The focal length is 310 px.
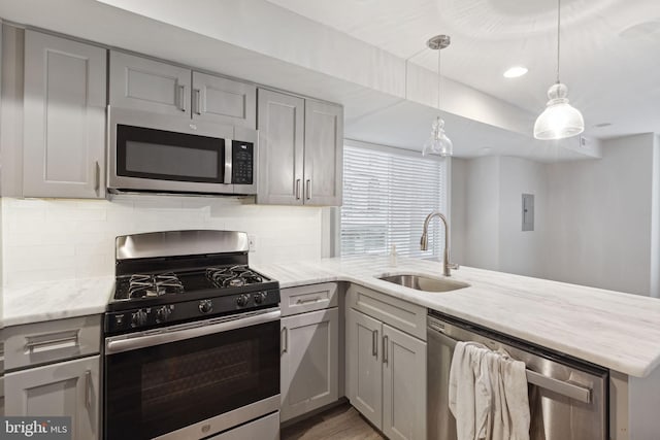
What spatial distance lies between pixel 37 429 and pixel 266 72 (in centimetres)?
199

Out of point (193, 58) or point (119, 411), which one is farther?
point (193, 58)

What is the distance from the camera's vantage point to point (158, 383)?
4.60ft

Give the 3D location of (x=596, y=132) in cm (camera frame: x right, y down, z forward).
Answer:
(335, -110, 388)

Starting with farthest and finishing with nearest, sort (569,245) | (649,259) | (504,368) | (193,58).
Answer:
(569,245), (649,259), (193,58), (504,368)

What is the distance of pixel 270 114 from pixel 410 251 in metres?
2.59

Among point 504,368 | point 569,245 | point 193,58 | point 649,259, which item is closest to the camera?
point 504,368

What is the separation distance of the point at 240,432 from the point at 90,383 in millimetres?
748

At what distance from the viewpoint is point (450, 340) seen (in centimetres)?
136

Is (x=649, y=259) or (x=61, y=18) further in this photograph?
(x=649, y=259)

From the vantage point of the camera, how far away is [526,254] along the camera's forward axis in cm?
454

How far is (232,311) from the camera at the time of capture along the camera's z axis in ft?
5.17

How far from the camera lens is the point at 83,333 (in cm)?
129

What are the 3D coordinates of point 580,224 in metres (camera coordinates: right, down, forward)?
(3.64, 0.06, 4.49)

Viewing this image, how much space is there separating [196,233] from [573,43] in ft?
8.94

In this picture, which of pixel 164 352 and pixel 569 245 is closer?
pixel 164 352

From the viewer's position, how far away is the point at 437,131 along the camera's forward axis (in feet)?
6.34

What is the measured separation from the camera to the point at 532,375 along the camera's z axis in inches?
41.6

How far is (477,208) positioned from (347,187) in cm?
215

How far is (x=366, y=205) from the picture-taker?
3451 millimetres

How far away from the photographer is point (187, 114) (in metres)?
1.77

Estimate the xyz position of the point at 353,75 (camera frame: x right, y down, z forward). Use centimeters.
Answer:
(15, -91, 195)

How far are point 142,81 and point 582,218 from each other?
549 centimetres
